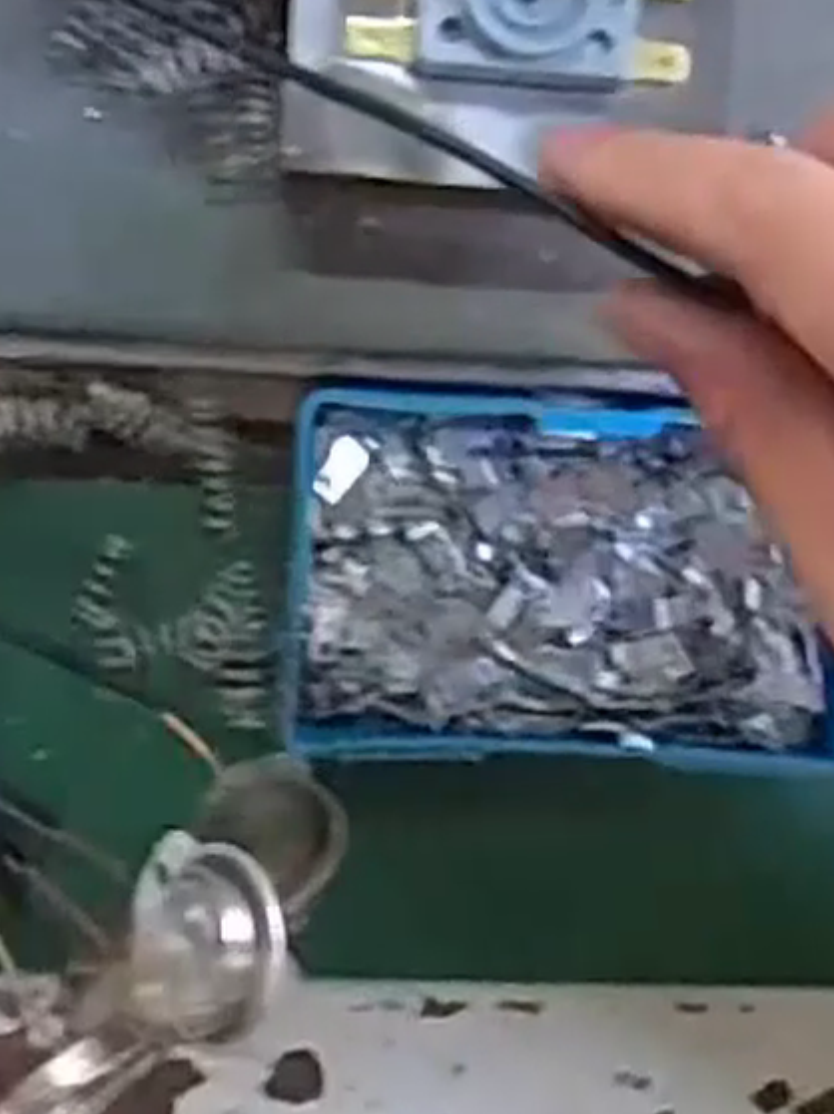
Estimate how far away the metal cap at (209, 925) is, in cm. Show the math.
Endpoints: (183, 831), (183, 1043)
Physical size ≈ 3.1 cm
Size in pixels = 1043 − 831 = 212 px
Focal length ≈ 1500 px
Depth = focal length × physical size / size in pixels = 1500 × 3.1 / 212 = 21.9 cm
